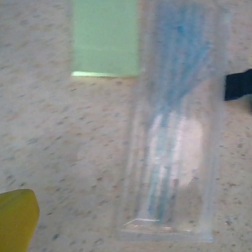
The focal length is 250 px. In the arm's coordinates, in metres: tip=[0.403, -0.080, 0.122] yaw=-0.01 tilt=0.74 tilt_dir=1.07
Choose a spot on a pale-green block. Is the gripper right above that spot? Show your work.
Pale-green block: at (106, 27)
Spot straight below the gripper: (104, 180)
Error right in the picture ≈ -0.006 m
Error up in the picture ≈ 0.121 m
Picture right, in the arm's axes = (cos(yaw), sin(yaw)) = (cos(-0.01), sin(-0.01)) = (1.000, -0.010)
Picture up, in the arm's axes = (-sin(yaw), cos(yaw)) = (0.010, 1.000)
Move = error right * picture right + error up * picture up = -0.006 * (1.000, -0.010) + 0.121 * (0.010, 1.000) = (-0.005, 0.121) m
New position = tip + move = (0.403, -0.080) + (-0.005, 0.121) = (0.398, 0.041) m
Distance to move = sqrt((-0.005)^2 + 0.121^2) = 0.121 m
Lined up (within 0.02 m)? 0.121 >= 0.02, so no
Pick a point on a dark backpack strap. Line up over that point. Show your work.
Dark backpack strap: at (251, 85)
Spot straight below the gripper: (104, 180)
Error right in the picture ≈ 0.118 m
Error up in the picture ≈ 0.082 m
Picture right, in the arm's axes = (cos(yaw), sin(yaw)) = (cos(-0.01), sin(-0.01)) = (1.000, -0.010)
Picture up, in the arm's axes = (-sin(yaw), cos(yaw)) = (0.010, 1.000)
Move = error right * picture right + error up * picture up = 0.118 * (1.000, -0.010) + 0.082 * (0.010, 1.000) = (0.119, 0.081) m
New position = tip + move = (0.403, -0.080) + (0.119, 0.081) = (0.522, 0.001) m
Distance to move = sqrt(0.119^2 + 0.081^2) = 0.144 m
Lined up before moving (within 0.02 m)? 0.144 >= 0.02, so no
